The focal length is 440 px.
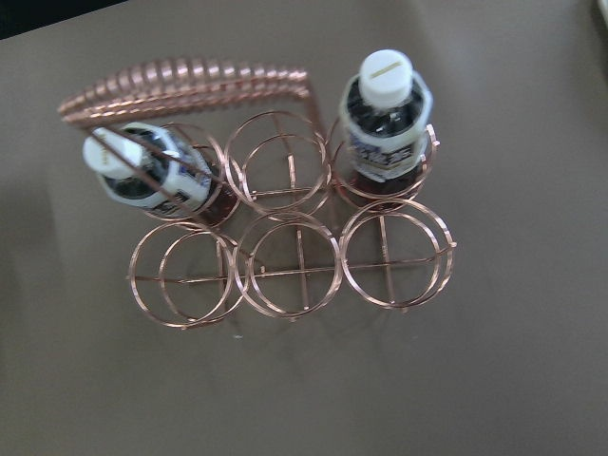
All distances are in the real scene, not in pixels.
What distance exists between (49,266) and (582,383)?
564mm

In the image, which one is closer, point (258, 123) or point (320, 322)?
point (320, 322)

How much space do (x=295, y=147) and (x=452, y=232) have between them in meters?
0.191

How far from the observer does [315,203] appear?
0.476m

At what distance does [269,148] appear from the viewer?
49.2cm

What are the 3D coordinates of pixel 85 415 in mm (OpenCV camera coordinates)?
(-226, 192, 456)

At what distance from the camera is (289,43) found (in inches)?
20.23

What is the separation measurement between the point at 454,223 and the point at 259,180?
0.213 metres

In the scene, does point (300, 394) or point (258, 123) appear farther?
point (258, 123)

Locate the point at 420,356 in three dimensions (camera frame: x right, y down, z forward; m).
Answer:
(0.115, 0.126, 0.440)

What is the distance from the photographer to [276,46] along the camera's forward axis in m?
0.514

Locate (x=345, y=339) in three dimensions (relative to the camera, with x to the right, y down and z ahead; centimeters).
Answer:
(4.1, 11.1, 44.9)

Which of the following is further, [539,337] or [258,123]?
[258,123]

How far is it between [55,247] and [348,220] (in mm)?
325

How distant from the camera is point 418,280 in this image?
0.454 metres

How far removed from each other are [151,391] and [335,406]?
190 millimetres

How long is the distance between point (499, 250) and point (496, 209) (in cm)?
4.3

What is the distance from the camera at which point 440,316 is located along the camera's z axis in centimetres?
44.6

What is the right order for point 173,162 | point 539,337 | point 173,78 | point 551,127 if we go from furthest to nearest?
point 551,127, point 539,337, point 173,162, point 173,78

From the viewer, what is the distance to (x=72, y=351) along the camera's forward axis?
46.9cm

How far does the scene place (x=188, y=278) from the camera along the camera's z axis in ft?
1.551

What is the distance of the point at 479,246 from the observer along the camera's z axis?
45.5cm

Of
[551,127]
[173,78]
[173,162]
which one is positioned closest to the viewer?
[173,78]
